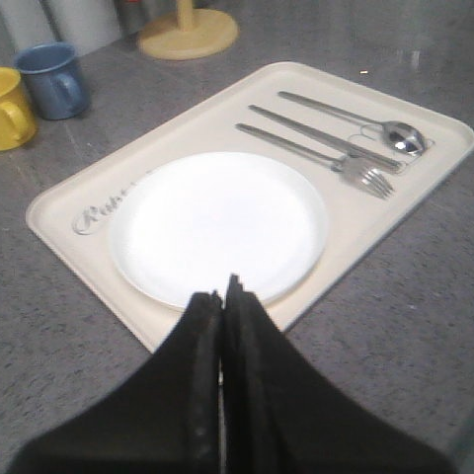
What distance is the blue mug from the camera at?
About 0.540 meters
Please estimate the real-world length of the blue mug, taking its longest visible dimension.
About 0.091 meters
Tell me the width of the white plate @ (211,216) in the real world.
About 0.187 meters
